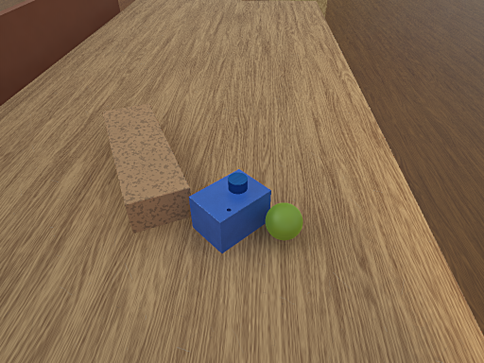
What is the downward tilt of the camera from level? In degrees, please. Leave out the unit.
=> 39
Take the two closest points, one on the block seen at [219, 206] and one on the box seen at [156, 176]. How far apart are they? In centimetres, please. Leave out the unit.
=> 1.3
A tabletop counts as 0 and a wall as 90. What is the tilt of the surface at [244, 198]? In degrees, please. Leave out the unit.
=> 1
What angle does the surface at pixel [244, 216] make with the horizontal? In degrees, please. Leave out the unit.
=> 90
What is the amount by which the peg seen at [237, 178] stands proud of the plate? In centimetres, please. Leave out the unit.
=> 1.3
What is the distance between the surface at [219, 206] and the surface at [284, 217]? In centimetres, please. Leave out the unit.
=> 6.6
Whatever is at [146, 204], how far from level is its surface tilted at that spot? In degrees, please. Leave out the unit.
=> 89
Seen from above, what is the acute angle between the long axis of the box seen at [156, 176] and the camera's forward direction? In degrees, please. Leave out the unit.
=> 23
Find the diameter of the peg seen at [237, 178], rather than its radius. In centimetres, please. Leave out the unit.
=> 2.1
